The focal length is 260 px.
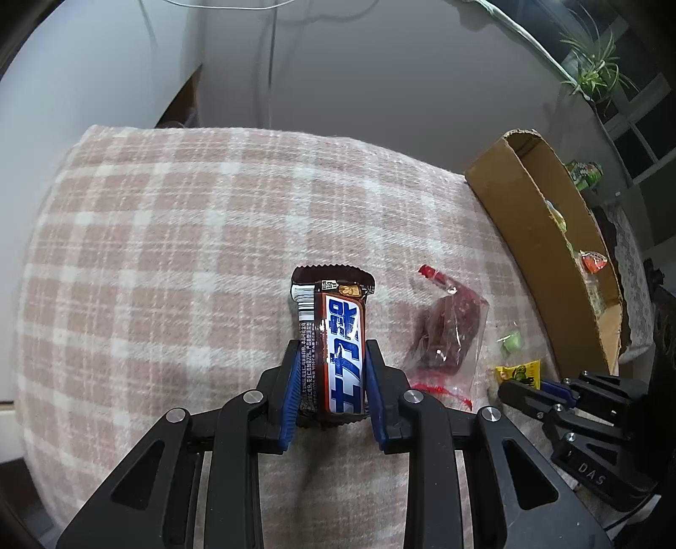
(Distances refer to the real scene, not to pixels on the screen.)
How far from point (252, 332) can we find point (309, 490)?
0.089 m

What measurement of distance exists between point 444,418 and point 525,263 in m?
0.193

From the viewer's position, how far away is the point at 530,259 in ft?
0.585

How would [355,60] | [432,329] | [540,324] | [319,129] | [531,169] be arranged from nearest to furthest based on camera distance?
1. [432,329]
2. [540,324]
3. [531,169]
4. [355,60]
5. [319,129]

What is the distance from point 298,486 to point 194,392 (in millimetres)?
71

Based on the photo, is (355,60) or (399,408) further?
(355,60)

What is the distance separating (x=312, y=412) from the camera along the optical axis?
0.101 m

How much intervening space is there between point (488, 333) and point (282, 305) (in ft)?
0.477

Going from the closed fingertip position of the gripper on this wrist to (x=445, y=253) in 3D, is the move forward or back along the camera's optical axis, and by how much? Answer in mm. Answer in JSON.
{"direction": "forward", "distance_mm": 41}

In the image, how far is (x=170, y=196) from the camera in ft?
0.418

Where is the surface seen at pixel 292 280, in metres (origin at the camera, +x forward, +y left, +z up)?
(0.122, 0.019, 0.000)

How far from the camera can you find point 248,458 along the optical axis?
2.07 inches

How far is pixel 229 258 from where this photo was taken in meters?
0.129

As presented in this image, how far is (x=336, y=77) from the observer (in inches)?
16.87

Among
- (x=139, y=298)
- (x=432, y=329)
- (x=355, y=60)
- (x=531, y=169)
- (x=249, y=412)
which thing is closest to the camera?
(x=249, y=412)

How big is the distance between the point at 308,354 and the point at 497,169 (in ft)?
0.660

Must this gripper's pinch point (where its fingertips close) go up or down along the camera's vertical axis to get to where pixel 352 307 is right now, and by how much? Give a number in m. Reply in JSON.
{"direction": "up", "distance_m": 0.023}

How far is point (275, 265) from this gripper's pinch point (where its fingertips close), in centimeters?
5.2

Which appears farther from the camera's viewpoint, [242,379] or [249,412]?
[242,379]

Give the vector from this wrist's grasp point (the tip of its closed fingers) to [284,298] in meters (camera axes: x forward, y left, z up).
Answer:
(0.001, 0.025, 0.026)

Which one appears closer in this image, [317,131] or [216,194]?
[216,194]

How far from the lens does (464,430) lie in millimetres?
63

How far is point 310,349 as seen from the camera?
10.5cm

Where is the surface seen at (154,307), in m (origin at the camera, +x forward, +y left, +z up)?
(0.109, 0.091, -0.014)

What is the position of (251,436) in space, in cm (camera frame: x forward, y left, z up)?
(6.4, 2.4, -4.6)

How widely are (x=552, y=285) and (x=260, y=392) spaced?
0.757ft

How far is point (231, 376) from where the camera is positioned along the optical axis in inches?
4.41
